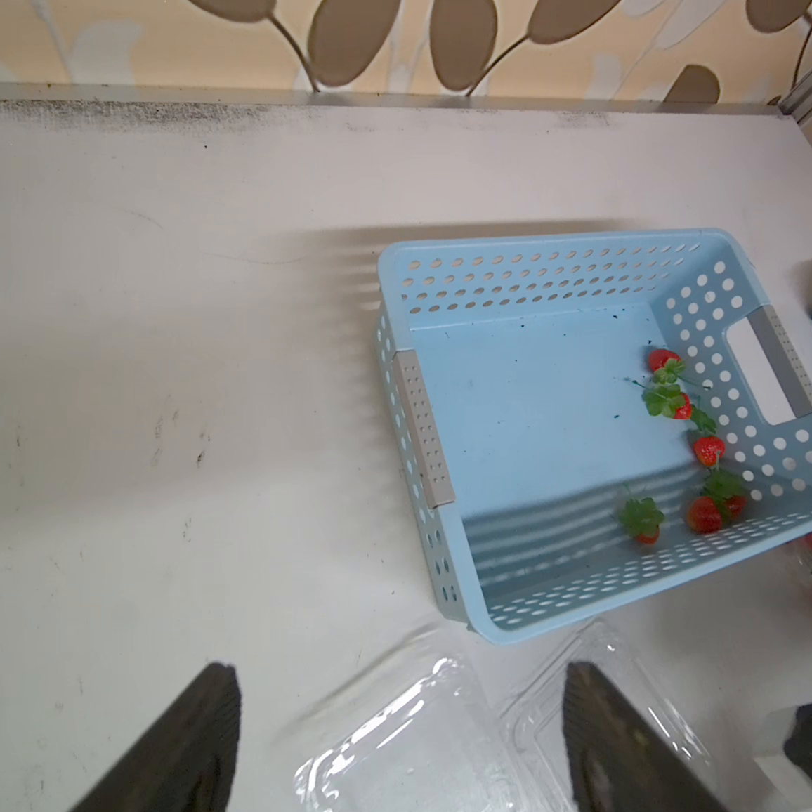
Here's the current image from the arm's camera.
The blue basket near [519, 326] is on the left or the right of the end effector?
For the blue basket near [519, 326], it's right.
remaining gripper advance to the blue basket near [519, 326], in cm?
Still 31.3 centimetres.
